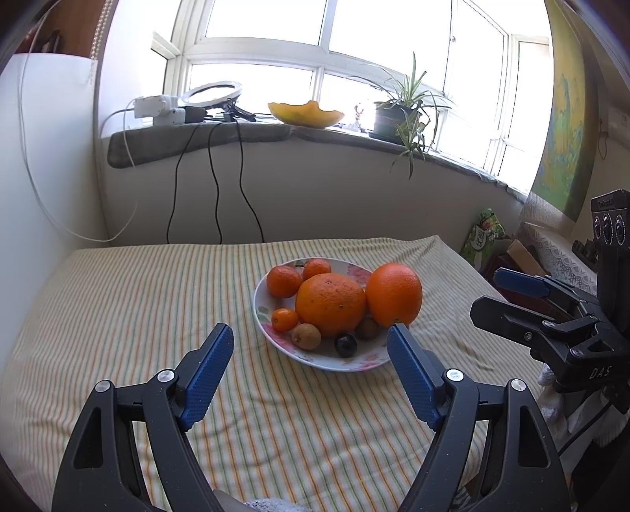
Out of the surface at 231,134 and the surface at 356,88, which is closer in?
surface at 231,134
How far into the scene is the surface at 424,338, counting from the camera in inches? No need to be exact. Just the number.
11
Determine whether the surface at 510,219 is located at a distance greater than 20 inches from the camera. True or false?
true
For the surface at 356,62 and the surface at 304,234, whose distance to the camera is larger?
surface at 356,62
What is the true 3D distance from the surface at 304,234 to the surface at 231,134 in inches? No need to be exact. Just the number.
12
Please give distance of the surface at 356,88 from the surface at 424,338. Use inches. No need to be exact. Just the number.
52
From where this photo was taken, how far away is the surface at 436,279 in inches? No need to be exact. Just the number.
15
